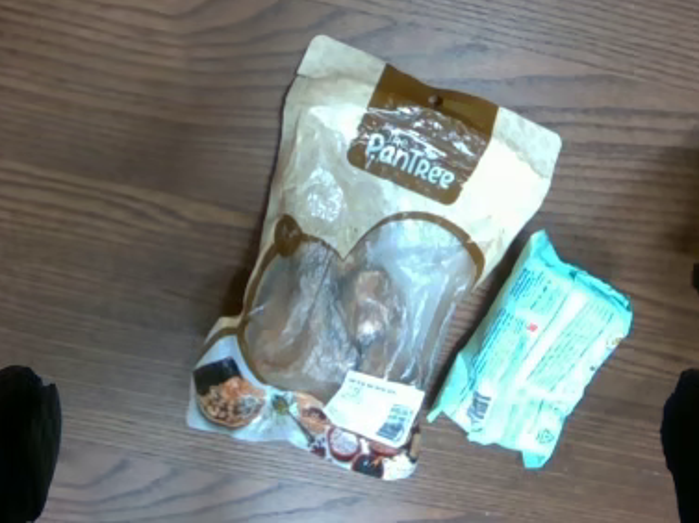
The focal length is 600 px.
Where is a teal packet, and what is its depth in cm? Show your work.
Pixel: (538, 347)
Edge pixels: (479, 445), (586, 273)
Apparent size = √((586 − 479)² + (445 − 273)²) = 203 px
True size ≈ 11.8 cm
Depth = focal length × true size ÷ apparent size = 600 × 11.8 ÷ 203 = 34.9 cm
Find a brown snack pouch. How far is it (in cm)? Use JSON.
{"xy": [382, 273], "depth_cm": 33.5}
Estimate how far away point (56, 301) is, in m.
0.34
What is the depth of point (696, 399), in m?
0.09
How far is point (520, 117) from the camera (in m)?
0.34
